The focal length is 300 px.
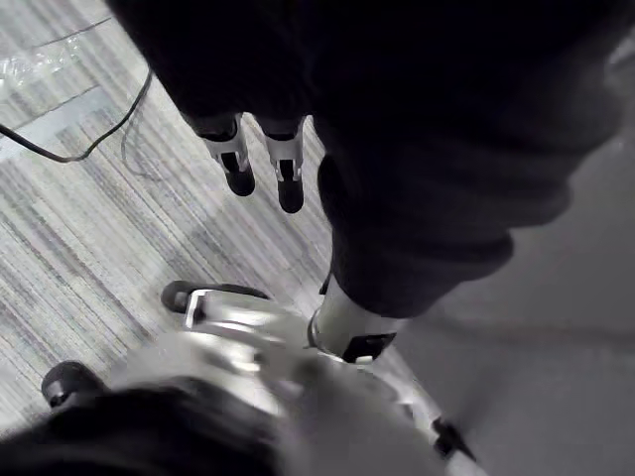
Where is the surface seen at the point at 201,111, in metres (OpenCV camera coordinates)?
(-0.040, -0.045, 0.099)

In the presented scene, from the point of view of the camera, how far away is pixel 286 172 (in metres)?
0.176

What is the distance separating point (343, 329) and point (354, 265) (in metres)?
0.034

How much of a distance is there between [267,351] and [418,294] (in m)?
0.156

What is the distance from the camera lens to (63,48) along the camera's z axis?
1.735 feet

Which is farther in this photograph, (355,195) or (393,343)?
(393,343)

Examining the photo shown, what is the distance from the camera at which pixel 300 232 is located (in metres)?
0.627

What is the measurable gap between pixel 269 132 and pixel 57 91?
62.9cm

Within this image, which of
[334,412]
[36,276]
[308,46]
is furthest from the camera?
[36,276]

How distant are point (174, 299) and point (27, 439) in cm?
44.6

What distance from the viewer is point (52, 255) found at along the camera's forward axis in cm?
50.4

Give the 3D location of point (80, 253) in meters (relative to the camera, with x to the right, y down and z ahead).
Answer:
(-0.417, 0.007, 0.516)

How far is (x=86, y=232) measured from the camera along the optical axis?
52.0cm

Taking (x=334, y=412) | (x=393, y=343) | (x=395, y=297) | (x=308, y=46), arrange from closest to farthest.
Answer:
(x=308, y=46) < (x=395, y=297) < (x=334, y=412) < (x=393, y=343)

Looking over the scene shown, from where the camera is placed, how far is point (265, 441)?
156 millimetres

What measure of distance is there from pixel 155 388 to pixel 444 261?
0.696 ft

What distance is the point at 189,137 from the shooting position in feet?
1.890

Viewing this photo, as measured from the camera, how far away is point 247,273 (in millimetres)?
591

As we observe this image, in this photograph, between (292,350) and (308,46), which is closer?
(308,46)

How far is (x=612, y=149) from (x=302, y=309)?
0.513 meters

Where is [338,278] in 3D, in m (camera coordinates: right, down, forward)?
(0.004, 0.009, 0.091)

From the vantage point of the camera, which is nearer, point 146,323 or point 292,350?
point 292,350

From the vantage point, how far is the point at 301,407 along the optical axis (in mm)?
158
